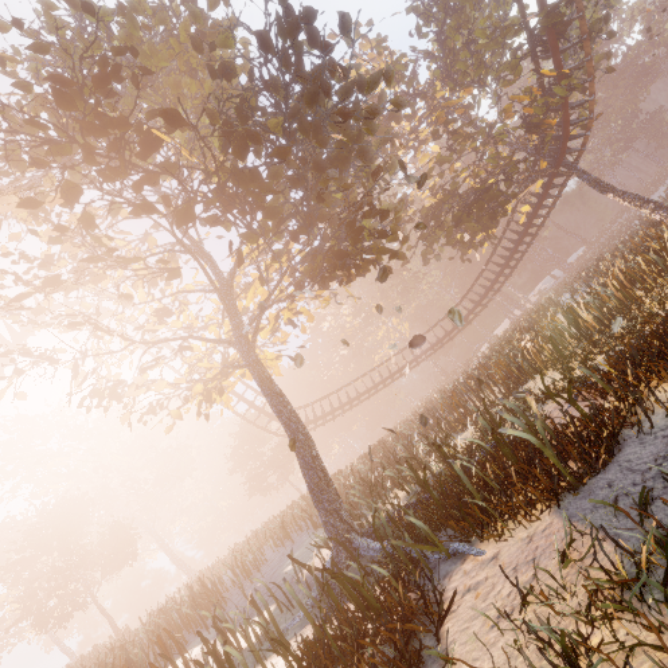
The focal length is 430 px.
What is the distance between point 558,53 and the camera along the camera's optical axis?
19.5 m

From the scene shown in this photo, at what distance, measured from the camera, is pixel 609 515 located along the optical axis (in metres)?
3.76

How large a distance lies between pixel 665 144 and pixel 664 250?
2898 inches

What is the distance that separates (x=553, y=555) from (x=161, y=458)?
153 feet

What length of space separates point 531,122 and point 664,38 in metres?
52.7

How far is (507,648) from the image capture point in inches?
124

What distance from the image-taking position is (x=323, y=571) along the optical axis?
218 inches

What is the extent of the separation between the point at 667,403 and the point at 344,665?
15.8ft

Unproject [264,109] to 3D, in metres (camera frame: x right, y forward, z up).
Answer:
(-1.37, 8.75, 4.41)

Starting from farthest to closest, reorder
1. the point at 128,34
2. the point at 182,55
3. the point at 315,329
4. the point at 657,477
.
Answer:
the point at 315,329 → the point at 182,55 → the point at 128,34 → the point at 657,477

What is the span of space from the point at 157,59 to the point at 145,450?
1530 inches

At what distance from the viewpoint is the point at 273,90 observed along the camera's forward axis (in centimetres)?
842

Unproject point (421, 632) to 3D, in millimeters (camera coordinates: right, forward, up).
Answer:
(848, 4011, -2893)

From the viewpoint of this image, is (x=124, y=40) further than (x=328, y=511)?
Yes

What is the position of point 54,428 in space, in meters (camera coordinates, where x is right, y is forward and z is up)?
(-31.81, 49.00, -10.81)

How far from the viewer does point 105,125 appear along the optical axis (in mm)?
7041

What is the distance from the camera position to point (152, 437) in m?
46.8

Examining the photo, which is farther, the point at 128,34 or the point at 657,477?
the point at 128,34

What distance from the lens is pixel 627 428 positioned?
5073 mm

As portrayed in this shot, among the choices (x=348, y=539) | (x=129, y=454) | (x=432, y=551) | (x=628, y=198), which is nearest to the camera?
(x=432, y=551)

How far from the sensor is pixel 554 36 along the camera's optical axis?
19.2m

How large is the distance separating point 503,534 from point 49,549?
36.9 metres

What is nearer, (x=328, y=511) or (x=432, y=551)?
(x=432, y=551)
